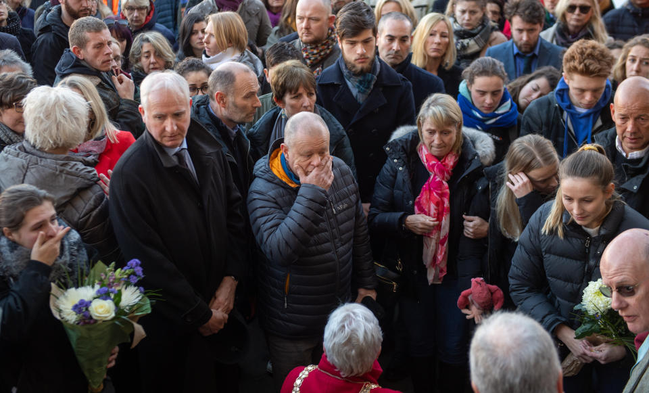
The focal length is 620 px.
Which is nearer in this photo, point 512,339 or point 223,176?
point 512,339

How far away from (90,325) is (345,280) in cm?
161

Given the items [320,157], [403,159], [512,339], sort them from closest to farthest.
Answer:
[512,339] < [320,157] < [403,159]

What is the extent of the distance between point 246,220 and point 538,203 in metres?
1.93

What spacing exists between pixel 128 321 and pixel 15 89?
1768mm

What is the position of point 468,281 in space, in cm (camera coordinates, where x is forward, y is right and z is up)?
(443, 102, -60)

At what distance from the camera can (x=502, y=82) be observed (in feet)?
16.9

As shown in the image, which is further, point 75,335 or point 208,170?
point 208,170

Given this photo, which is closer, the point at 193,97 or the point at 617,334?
the point at 617,334

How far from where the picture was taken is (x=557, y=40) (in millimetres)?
7145

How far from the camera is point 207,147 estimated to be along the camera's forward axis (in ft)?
12.6

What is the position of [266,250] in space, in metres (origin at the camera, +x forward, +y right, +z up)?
(3.72, -0.34, -0.32)

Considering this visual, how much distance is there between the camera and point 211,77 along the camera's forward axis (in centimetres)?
439

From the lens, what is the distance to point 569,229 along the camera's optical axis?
11.7 feet

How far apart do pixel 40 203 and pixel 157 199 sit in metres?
0.64

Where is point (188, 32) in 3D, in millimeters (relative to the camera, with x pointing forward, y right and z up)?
(6969, -1512, 1833)

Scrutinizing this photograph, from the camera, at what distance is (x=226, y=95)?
4.30m

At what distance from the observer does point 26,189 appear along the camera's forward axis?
3078mm

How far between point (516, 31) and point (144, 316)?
15.9 ft

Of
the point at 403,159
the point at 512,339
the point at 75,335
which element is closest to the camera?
the point at 512,339

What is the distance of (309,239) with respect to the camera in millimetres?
3695

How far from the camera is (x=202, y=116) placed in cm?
433

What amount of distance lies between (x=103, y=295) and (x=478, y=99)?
3.41 metres
